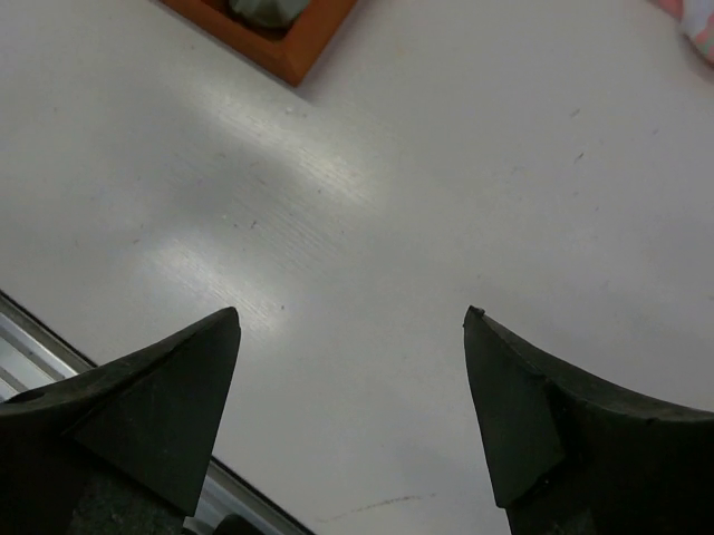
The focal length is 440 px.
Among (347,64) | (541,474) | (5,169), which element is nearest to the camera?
(541,474)

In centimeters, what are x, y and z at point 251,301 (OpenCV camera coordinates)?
(-9.7, 3.1, 37.1)

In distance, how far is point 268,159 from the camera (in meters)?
0.38

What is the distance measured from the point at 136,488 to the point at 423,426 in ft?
0.96

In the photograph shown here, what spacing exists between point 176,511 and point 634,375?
0.34 m

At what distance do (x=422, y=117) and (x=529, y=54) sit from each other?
101 millimetres

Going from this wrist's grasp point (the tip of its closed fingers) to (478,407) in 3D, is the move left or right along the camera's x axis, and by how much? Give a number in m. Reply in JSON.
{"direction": "right", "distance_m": 0.040}

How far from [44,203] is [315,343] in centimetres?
28.4

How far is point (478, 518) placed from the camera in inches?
13.46

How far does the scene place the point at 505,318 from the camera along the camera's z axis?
34.7 centimetres

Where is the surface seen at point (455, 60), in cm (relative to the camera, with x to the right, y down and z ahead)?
(7.4, -17.0, 36.2)

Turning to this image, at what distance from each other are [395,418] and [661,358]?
8.25 inches

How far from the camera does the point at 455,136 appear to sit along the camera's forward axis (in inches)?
14.13

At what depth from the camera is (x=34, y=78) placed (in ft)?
1.33

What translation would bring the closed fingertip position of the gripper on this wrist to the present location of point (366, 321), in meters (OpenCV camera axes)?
(0.006, 0.027, 0.210)

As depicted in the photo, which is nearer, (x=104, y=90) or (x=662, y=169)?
(x=662, y=169)

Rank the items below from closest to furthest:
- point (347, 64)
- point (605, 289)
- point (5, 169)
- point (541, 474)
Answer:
point (541, 474) → point (605, 289) → point (347, 64) → point (5, 169)

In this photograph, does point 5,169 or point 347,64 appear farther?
point 5,169

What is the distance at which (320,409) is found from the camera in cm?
36.0

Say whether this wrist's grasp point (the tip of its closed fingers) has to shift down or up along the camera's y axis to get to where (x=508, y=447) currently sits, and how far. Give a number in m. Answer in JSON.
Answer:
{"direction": "down", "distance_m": 0.025}

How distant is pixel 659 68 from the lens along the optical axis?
34.4 centimetres

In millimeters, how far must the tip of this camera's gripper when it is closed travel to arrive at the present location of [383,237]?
216

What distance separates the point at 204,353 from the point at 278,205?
0.27 m

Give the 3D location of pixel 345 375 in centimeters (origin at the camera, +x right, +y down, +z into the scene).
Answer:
(-1.7, 9.0, 35.9)

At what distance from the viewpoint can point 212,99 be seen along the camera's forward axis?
1.262 feet

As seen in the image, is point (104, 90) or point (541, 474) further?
point (104, 90)

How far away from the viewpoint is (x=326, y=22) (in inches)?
13.89
